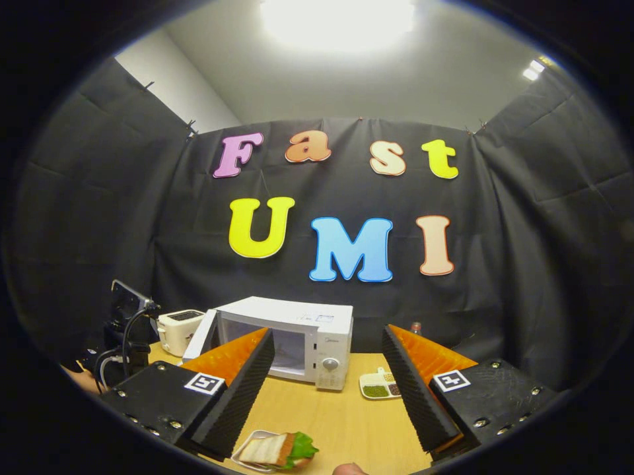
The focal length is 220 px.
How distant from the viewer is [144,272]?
35.02 inches

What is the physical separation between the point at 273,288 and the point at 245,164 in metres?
0.73

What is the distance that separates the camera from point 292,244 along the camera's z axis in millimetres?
900

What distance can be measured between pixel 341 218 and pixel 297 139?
0.56 m

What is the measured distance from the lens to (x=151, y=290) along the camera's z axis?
0.91 m

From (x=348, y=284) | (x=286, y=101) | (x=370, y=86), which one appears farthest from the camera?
(x=286, y=101)

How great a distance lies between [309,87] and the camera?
6.020 ft

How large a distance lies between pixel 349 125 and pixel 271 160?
49.1 cm

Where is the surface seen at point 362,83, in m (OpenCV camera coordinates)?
(0.458, -1.884, 1.662)

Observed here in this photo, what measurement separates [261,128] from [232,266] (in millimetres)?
894

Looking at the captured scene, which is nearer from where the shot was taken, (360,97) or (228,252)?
(228,252)

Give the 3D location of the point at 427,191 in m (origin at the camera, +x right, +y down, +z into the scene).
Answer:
(0.527, -0.253, 0.896)

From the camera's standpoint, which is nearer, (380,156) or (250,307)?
(250,307)

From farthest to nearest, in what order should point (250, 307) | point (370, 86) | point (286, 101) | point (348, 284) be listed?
point (286, 101) → point (370, 86) → point (348, 284) → point (250, 307)

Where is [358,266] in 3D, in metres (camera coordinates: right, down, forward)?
(0.174, 0.135, 0.857)

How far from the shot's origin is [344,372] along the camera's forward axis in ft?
1.44

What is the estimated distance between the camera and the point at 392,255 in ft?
2.78

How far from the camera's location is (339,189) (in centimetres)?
94.0

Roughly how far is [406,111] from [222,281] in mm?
2658

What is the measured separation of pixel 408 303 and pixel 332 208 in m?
0.57

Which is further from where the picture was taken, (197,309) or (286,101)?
(286,101)

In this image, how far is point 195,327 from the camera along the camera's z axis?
62.2 cm

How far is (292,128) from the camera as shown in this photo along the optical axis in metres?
1.06
